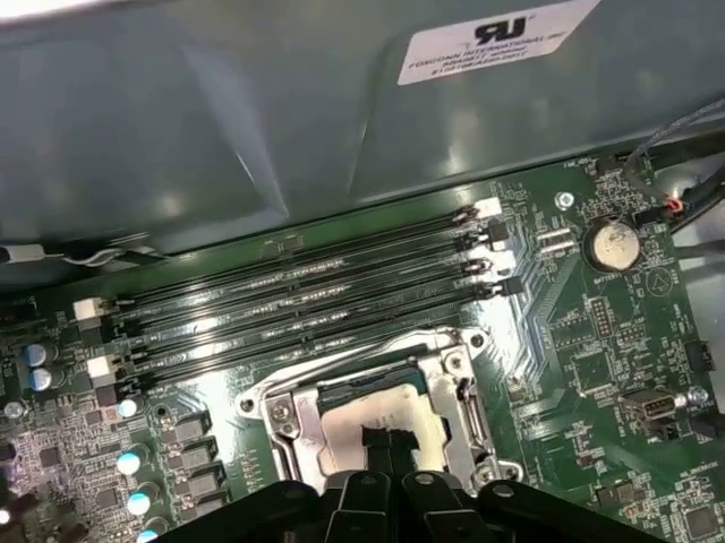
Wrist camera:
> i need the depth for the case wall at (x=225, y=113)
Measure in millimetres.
~79 millimetres.
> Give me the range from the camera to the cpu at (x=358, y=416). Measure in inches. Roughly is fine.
~7 inches.
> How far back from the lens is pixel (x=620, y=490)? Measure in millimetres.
~187 millimetres.
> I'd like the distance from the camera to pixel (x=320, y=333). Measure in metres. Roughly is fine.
~0.18 metres.
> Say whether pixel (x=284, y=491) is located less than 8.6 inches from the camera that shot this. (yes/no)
Yes.
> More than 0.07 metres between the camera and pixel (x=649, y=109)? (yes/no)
Yes.
